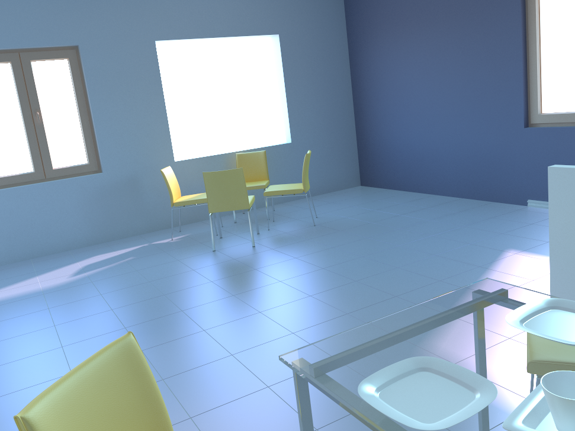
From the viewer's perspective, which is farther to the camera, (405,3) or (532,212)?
(405,3)

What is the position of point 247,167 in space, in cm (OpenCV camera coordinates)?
(-45, -54, 590)

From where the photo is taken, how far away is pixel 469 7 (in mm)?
4933

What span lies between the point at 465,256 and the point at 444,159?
7.12 ft

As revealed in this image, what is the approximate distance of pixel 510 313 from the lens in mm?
1294

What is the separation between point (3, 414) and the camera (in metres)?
2.30

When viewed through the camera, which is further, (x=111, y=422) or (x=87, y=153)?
(x=87, y=153)

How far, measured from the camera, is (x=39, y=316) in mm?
3477

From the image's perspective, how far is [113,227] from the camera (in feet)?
17.9

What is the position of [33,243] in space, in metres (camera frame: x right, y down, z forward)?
(-2.48, 0.27, 5.10)

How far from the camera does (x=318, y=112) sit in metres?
6.52

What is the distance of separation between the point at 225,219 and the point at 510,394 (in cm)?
502

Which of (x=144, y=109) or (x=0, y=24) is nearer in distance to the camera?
(x=0, y=24)

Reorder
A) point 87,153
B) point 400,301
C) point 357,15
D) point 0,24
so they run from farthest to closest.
point 357,15 → point 87,153 → point 0,24 → point 400,301

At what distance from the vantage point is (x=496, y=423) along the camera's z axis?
923 millimetres

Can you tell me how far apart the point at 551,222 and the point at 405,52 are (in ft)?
13.2

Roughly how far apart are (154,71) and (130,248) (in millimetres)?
1874

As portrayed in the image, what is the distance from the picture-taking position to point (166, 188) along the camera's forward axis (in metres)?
5.69

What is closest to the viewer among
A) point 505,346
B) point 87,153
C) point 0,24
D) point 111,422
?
point 111,422

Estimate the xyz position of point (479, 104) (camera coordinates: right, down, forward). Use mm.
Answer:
(1849, -1067, 5056)

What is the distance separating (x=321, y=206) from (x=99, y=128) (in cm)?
250

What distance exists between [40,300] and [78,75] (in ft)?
7.98

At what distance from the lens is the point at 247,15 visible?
5.90 m
